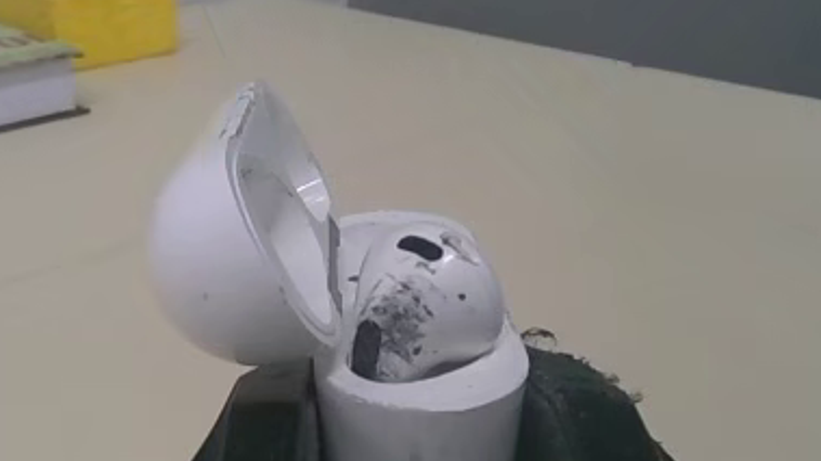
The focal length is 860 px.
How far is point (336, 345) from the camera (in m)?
0.075
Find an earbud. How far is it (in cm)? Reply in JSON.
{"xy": [429, 297], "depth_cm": 7.6}
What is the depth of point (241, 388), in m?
0.076
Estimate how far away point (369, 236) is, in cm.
8.2
